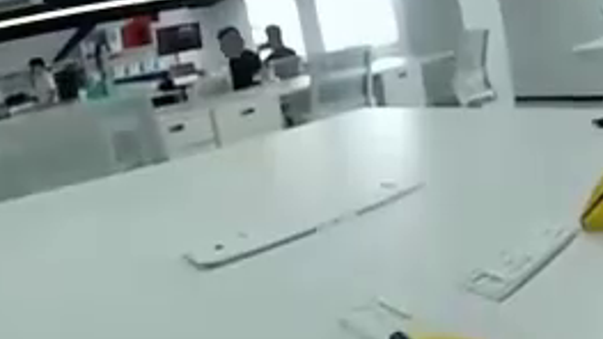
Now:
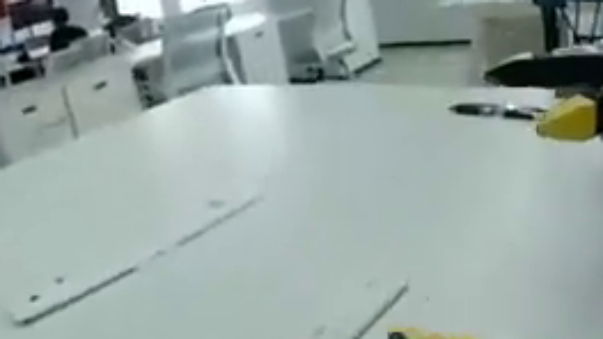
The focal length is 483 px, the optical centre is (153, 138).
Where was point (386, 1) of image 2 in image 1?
[524, 48]
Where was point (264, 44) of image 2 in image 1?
[407, 85]
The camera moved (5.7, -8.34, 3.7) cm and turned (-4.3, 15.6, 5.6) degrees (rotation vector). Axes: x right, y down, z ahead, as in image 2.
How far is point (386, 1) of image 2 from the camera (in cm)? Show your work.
Match in image 1: (524, 48)
Lens distortion: too large to triangulate
Depth by eye ≈ 452.5 cm
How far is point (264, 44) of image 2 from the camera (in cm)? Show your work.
Match in image 1: (407, 85)
Lens distortion: too large to triangulate
Depth by eye ≈ 350.2 cm
